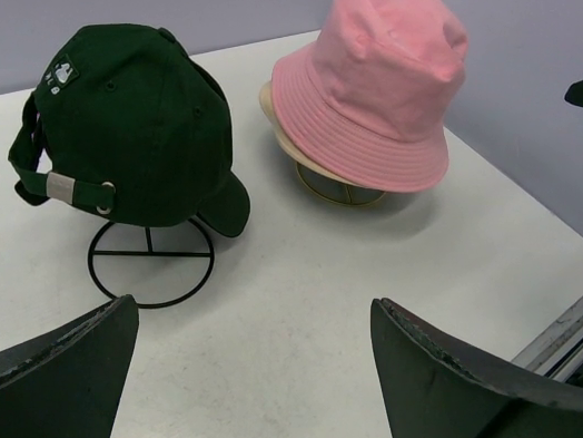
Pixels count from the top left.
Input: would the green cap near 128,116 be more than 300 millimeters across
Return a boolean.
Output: false
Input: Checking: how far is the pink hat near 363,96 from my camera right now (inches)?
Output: 18
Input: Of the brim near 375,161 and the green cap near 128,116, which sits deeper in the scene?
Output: brim
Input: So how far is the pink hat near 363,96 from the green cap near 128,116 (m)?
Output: 0.27
